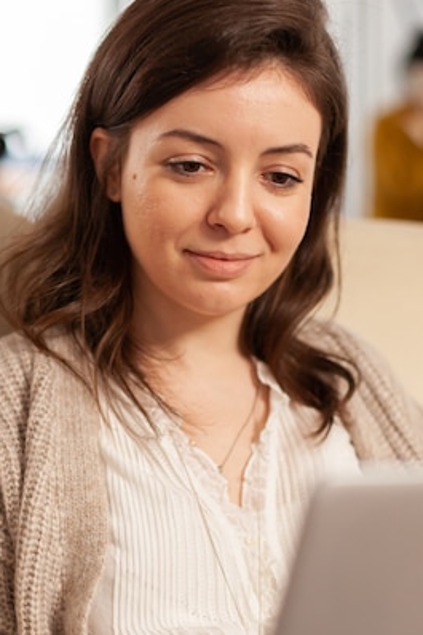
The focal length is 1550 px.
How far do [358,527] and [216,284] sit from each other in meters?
0.64

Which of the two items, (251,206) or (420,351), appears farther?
(420,351)

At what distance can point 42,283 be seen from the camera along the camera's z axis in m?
1.38

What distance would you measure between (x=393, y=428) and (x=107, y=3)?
699cm

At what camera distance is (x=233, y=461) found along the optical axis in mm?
1366

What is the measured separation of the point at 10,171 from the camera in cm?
618

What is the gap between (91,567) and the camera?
1.21 meters

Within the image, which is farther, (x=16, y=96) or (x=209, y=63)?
(x=16, y=96)

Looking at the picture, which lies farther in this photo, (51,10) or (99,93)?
(51,10)

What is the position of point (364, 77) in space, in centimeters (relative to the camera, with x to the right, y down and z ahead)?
(73, -114, 741)

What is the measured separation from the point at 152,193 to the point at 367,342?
386 mm

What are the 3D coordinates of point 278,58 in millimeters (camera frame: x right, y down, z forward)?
(58, -222, 1338)

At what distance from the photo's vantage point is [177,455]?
4.34 feet

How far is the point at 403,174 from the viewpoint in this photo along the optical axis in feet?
17.4

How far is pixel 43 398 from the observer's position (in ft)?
4.13

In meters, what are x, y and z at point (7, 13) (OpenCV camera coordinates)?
(-1.04, -1.55, 7.95)

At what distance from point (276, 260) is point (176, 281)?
0.30ft

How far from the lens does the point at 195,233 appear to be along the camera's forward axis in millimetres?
1307

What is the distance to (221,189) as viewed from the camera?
51.1 inches

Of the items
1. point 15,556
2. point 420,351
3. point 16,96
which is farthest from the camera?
point 16,96

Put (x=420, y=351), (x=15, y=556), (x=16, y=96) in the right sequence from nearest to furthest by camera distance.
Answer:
(x=15, y=556) → (x=420, y=351) → (x=16, y=96)

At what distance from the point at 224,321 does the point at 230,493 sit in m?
0.18

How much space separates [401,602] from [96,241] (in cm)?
73
